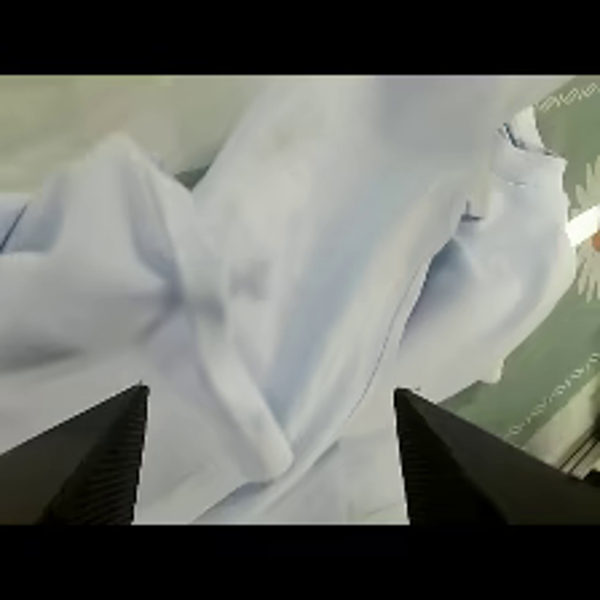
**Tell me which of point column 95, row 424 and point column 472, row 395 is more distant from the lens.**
point column 472, row 395

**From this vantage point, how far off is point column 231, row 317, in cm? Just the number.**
28.5

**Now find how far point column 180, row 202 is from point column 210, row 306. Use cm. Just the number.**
4.5

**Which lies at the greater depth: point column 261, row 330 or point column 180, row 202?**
point column 261, row 330

